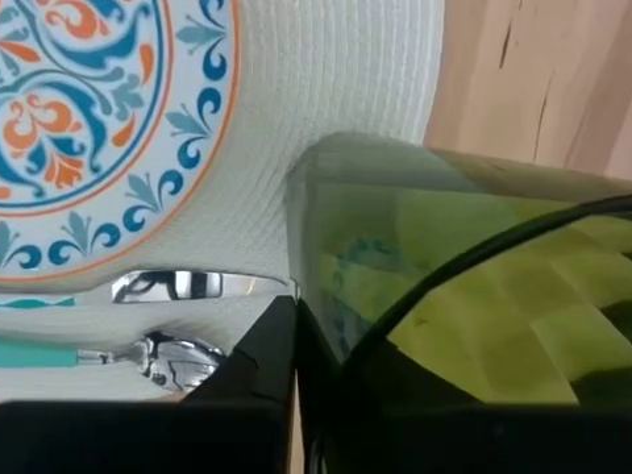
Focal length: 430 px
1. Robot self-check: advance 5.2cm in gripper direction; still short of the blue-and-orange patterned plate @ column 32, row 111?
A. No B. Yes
B.
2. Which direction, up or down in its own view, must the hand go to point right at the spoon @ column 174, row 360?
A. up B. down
B.
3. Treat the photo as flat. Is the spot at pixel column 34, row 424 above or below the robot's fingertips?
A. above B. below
B.
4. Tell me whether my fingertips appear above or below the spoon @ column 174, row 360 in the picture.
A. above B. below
A.
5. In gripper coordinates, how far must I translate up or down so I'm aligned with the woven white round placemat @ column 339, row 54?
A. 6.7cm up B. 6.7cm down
A.
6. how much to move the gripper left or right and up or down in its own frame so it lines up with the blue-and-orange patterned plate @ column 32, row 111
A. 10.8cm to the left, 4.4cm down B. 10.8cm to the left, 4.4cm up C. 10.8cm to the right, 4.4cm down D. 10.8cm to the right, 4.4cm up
B.
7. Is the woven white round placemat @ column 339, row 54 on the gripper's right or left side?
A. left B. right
B.
